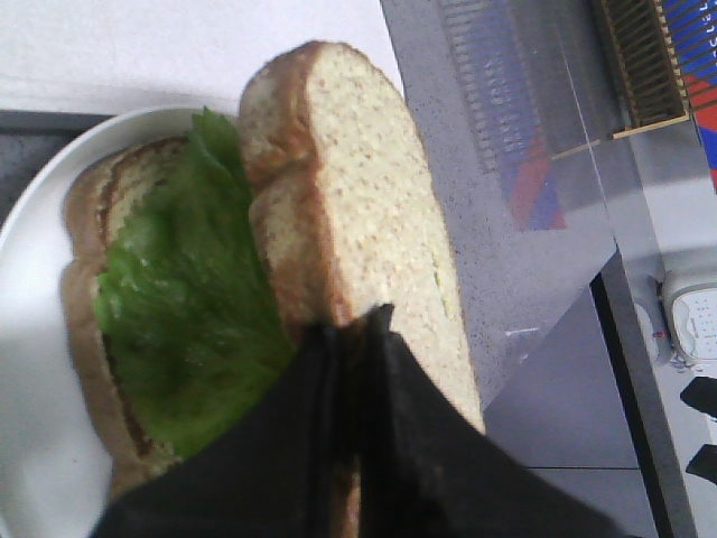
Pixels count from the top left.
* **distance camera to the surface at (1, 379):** 0.147 m
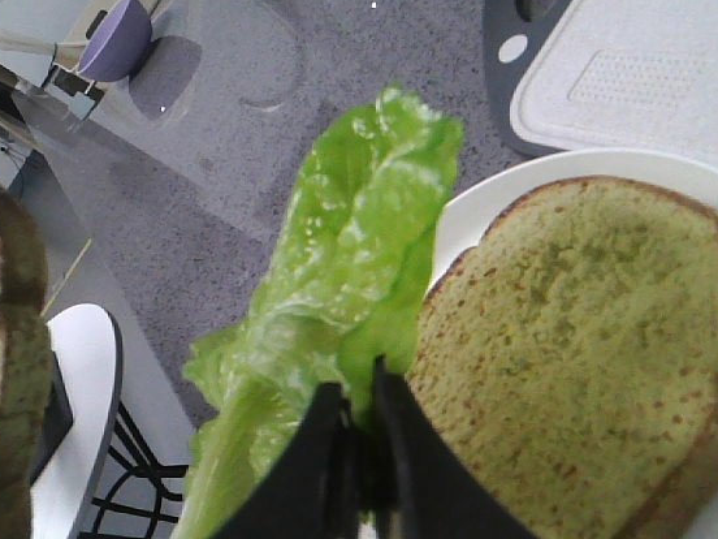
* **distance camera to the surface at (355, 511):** 0.096 m
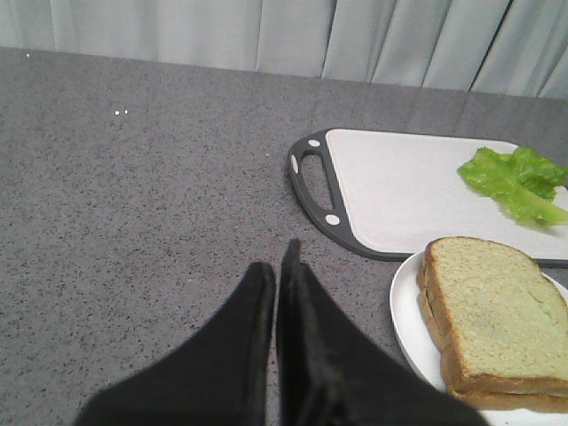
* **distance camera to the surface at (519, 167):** 0.545 m
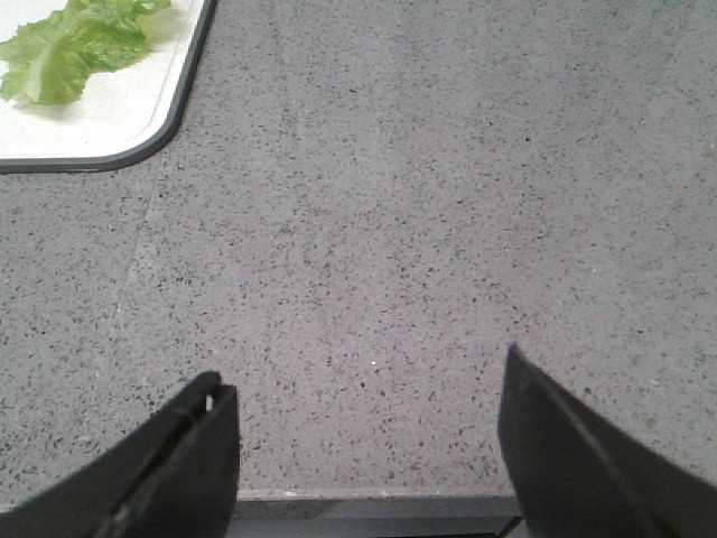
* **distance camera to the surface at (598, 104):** 0.377 m
